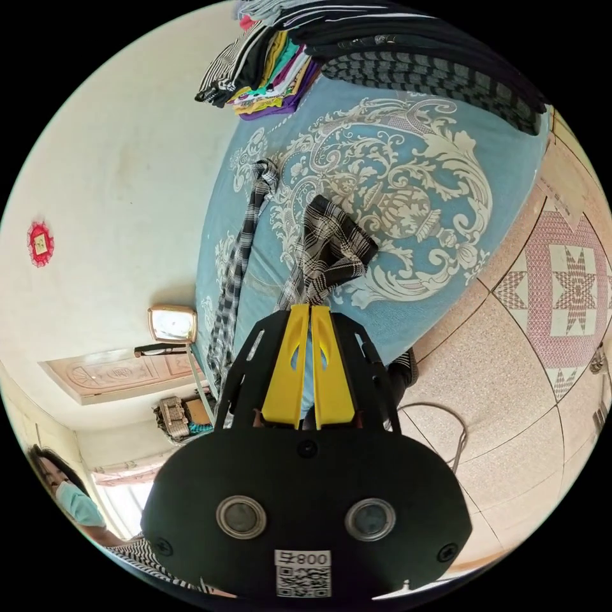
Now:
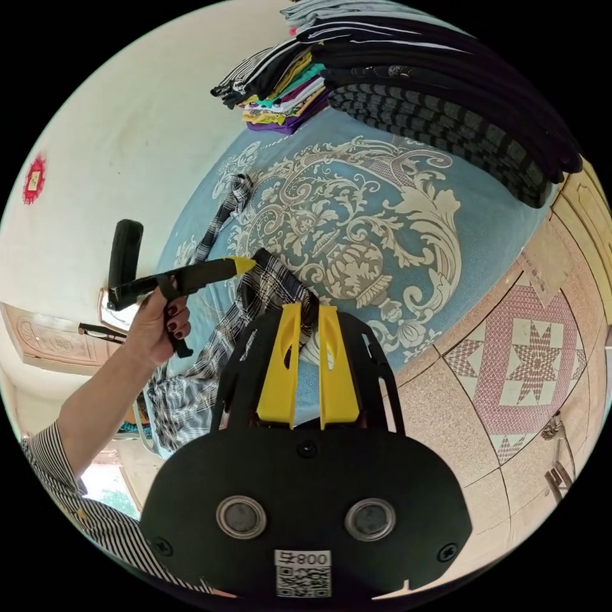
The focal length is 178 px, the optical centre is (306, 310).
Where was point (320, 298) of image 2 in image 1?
[382, 243]
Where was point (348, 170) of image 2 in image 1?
[369, 130]
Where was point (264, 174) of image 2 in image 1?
[285, 153]
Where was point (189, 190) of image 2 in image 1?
[206, 193]
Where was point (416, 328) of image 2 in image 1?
[470, 250]
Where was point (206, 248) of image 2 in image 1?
[249, 235]
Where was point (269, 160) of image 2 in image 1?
[283, 140]
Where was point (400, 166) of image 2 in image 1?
[415, 118]
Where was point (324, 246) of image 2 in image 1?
[373, 198]
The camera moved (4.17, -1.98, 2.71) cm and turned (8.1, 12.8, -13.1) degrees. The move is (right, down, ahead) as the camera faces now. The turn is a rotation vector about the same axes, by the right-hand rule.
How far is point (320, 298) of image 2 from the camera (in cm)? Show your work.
Same point in image 1: (382, 243)
Lens distortion: too large to triangulate
Estimated depth ≈ 18.0 cm
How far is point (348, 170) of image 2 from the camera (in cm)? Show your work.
Same point in image 1: (369, 130)
Lens distortion: too large to triangulate
Estimated depth ≈ 18.0 cm
